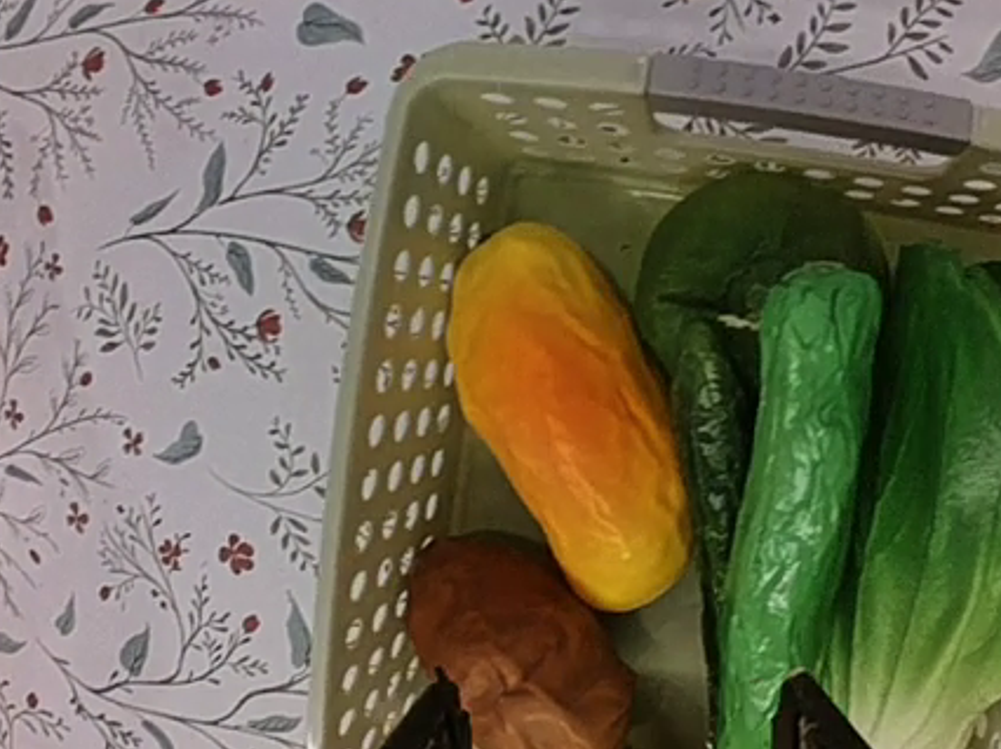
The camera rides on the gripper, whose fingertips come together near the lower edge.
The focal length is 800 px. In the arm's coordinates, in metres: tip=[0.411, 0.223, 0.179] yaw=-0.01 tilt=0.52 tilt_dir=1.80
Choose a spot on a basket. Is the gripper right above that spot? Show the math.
Basket: at (586, 142)
Going straight down, the gripper lands at: (676, 521)
Offset right in the picture: about -0.023 m
Offset up in the picture: about 0.109 m
Picture right, in the arm's axes = (cos(yaw), sin(yaw)) = (cos(-0.01), sin(-0.01)) = (1.000, -0.010)
Picture up, in the arm's axes = (-sin(yaw), cos(yaw)) = (0.010, 1.000)
Move = offset right * picture right + offset up * picture up = -0.023 * (1.000, -0.010) + 0.109 * (0.010, 1.000) = (-0.022, 0.109) m
Goal = tip + move = (0.411, 0.223) + (-0.022, 0.109) = (0.389, 0.332) m
Length of the move = sqrt((-0.022)^2 + 0.109^2) = 0.111 m
Lined up (within 0.02 m)? 0.111 >= 0.02, so no
